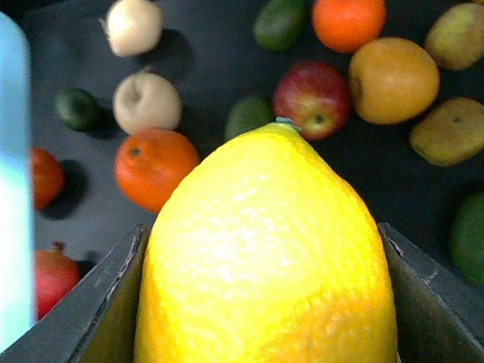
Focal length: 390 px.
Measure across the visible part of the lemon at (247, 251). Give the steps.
Real size ≈ 5.4 cm
Edges: (146, 251), (384, 251)
Apparent size = 384 - 146 = 238 px
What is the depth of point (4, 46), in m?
0.211
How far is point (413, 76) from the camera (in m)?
0.368
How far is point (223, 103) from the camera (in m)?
0.509
